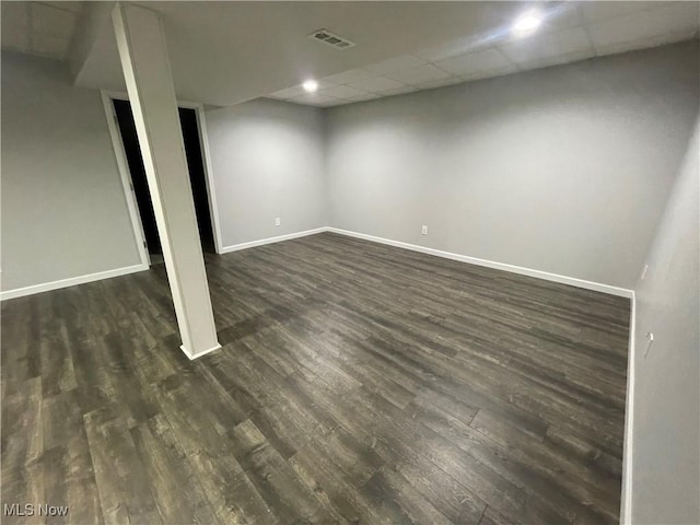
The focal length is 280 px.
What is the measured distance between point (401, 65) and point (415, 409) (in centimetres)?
340

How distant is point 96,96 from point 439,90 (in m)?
4.50

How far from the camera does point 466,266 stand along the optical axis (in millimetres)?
4270

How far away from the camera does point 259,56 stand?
2.46 m

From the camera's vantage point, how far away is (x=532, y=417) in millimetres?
1734

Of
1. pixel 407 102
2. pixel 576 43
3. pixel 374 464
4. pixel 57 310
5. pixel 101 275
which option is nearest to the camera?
pixel 374 464

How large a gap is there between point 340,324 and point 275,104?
4336mm

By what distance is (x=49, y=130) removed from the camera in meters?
3.27

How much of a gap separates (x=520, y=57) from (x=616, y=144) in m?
1.36

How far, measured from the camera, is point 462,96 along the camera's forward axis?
398 cm

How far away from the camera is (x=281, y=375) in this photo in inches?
82.5

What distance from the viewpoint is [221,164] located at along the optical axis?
4.75 metres

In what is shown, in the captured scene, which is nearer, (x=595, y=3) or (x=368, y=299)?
(x=595, y=3)

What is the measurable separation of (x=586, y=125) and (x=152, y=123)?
4112 millimetres

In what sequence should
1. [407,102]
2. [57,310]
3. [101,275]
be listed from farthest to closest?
1. [407,102]
2. [101,275]
3. [57,310]

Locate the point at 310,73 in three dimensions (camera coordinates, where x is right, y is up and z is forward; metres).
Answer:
(-0.41, 1.96, 2.95)

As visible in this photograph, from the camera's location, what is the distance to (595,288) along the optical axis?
335 cm

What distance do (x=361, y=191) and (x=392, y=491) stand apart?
16.4 ft

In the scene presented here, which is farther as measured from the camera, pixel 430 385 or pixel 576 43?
pixel 576 43

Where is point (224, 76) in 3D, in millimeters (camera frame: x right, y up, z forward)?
(-1307, 1946, 2969)

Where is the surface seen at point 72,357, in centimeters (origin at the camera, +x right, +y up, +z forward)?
(-226, -77, 232)

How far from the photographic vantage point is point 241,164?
495cm
